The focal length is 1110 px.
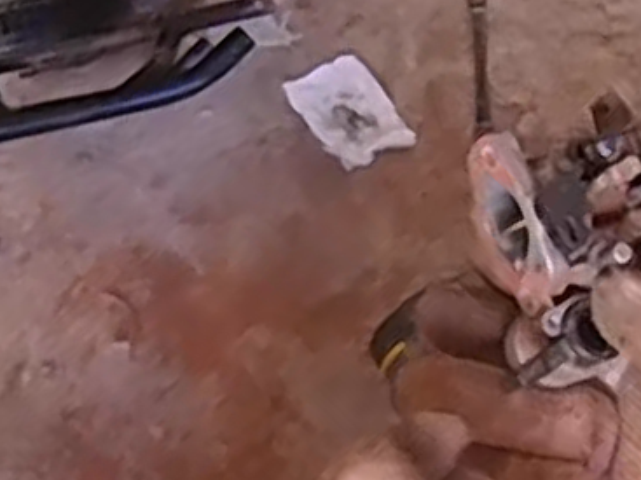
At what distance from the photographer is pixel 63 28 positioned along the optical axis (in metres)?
0.920

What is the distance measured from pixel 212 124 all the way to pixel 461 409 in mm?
807

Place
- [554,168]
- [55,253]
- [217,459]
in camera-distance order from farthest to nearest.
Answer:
[55,253]
[217,459]
[554,168]

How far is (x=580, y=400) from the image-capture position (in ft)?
1.114

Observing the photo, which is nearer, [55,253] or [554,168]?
[554,168]

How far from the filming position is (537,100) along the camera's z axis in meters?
1.066

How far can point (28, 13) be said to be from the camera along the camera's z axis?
89.6 centimetres

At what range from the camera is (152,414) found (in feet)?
3.111

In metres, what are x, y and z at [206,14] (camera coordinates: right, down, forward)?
(-0.111, -0.221, 1.080)

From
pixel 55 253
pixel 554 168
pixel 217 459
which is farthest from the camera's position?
pixel 55 253

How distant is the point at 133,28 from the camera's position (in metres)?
1.062

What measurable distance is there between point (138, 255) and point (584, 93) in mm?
452

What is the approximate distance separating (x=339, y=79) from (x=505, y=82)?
166 mm

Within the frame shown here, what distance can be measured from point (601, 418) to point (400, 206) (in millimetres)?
678

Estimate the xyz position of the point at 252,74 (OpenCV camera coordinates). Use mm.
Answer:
(-69, -169, 1124)

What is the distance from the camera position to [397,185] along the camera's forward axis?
1026 mm

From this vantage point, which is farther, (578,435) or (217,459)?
(217,459)

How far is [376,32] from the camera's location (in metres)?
1.141

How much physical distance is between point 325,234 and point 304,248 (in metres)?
0.023

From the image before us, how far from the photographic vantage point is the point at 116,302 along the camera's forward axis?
1002 millimetres

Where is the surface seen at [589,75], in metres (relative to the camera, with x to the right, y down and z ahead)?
(0.266, -0.162, 1.074)

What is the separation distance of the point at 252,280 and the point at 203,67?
0.209 meters
